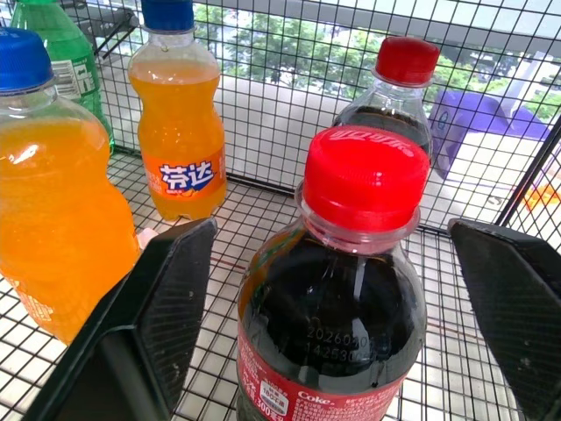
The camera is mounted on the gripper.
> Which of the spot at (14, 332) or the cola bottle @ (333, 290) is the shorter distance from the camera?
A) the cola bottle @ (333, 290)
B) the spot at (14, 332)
A
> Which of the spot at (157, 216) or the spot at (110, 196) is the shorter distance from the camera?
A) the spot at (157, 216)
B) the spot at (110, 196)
B
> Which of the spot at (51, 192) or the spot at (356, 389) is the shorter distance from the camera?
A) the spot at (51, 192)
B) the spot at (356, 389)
B
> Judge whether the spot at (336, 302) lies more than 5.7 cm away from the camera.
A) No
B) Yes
B
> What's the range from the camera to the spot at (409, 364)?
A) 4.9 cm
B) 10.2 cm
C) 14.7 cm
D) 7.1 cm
B
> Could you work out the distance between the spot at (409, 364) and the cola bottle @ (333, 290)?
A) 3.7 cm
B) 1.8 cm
A
